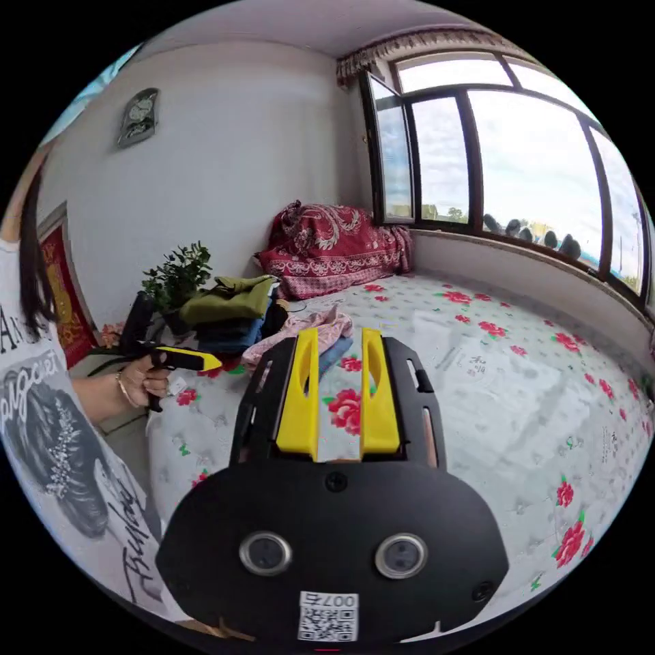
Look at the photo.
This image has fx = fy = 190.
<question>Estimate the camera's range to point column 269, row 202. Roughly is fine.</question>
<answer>I'd say 135 cm.</answer>
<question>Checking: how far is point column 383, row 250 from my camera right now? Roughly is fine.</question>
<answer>About 149 cm.</answer>
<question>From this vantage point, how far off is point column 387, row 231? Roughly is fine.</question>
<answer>It's 153 cm away.</answer>
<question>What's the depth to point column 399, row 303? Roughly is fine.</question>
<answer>The depth is 110 cm.</answer>
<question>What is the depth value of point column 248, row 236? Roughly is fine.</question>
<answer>Close to 133 cm.</answer>
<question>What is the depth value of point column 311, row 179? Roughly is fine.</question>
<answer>It's 149 cm away.</answer>
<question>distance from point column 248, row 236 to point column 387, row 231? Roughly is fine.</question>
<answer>Best guess: 119 cm.</answer>
